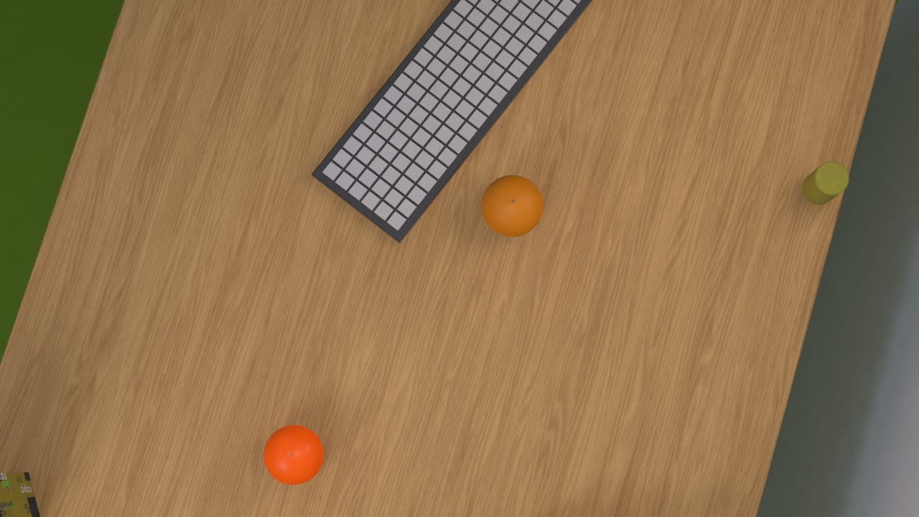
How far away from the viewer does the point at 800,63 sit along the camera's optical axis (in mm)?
1797

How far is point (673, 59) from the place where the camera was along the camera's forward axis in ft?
5.899

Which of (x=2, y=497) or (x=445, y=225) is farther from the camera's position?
(x=445, y=225)

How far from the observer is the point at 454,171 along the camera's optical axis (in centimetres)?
176.7

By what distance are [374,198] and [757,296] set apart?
17.95 inches

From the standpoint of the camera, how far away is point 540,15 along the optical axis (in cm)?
179.0

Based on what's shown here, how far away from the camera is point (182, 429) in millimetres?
1739

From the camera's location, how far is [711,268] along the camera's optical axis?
1.764 metres

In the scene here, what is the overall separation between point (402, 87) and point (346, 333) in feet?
0.963

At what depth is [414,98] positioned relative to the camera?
177.4cm

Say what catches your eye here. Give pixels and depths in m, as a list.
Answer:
- cylinder [825,183]: 1.709 m

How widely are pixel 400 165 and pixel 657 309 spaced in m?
0.339

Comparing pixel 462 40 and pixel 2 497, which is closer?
pixel 2 497

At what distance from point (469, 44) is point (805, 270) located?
470mm

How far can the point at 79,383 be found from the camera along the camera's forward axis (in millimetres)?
1746

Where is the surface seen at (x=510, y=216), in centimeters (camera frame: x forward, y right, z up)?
(171.0, 5.8, 4.7)

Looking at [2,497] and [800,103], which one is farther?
[800,103]

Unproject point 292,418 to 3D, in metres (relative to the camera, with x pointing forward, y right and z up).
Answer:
(1.741, -0.191, -0.182)
